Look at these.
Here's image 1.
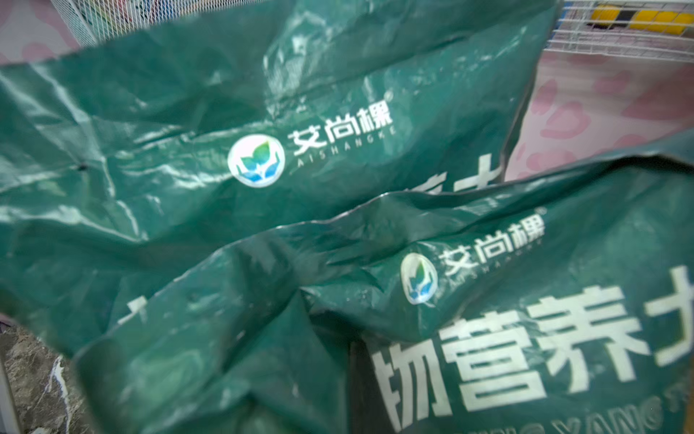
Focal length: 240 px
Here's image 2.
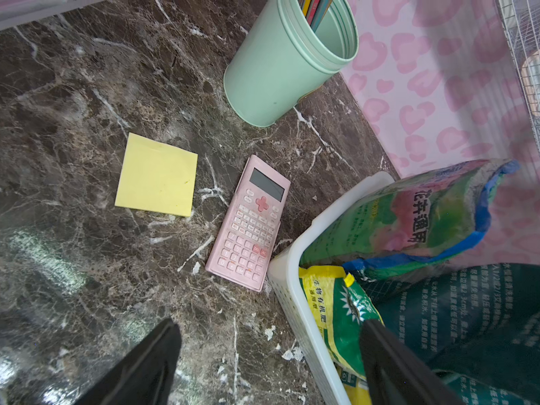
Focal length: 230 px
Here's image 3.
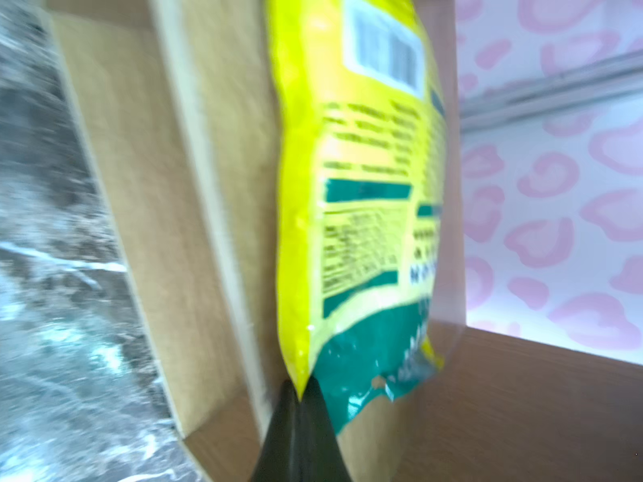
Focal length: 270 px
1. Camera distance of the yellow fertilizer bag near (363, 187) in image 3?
8.8 cm
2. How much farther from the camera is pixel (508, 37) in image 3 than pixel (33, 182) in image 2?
13.5 cm
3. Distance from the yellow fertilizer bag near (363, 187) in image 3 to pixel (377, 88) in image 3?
2.9 cm
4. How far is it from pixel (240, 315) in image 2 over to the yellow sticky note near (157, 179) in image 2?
18.7 cm
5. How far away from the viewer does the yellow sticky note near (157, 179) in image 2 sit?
25.6 cm
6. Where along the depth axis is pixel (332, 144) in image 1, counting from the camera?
8.9 cm
